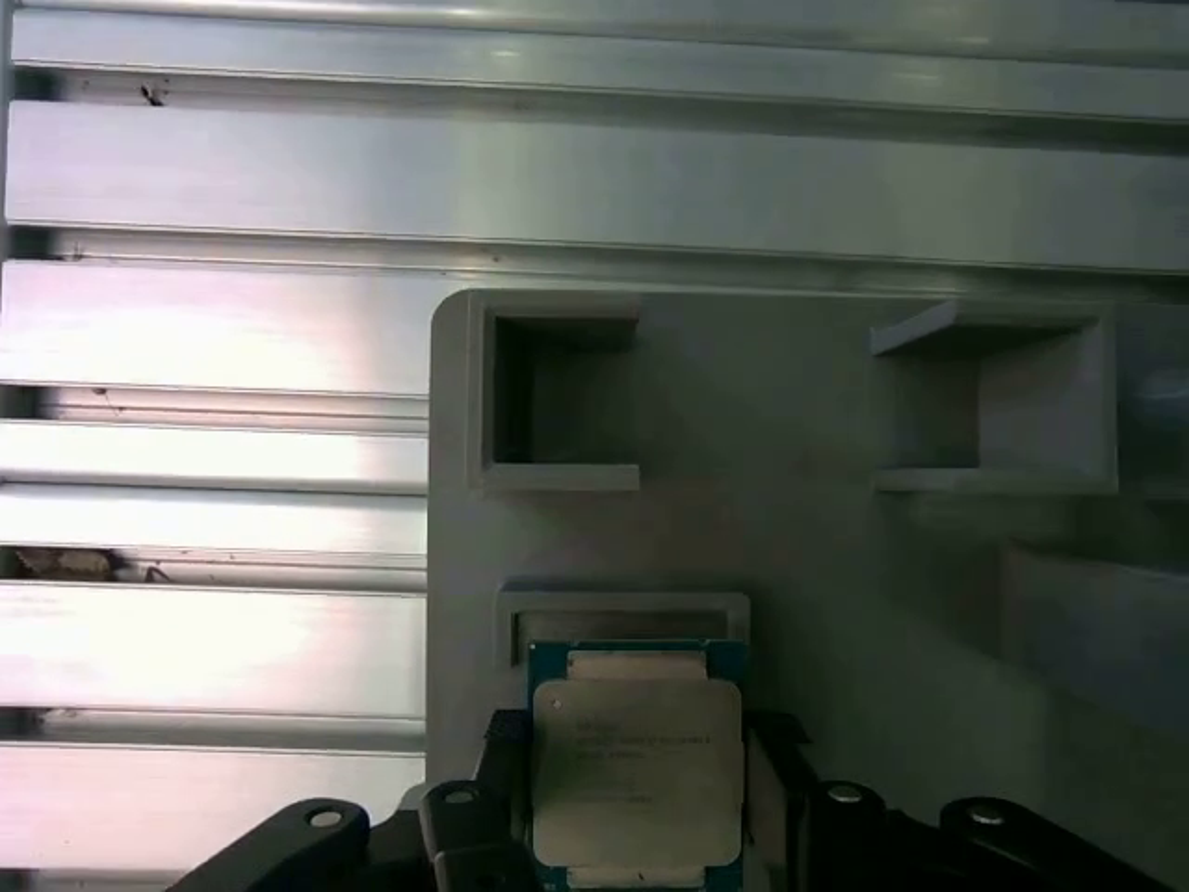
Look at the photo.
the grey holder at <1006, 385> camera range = 0.17 m
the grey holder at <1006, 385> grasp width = 0.05 m
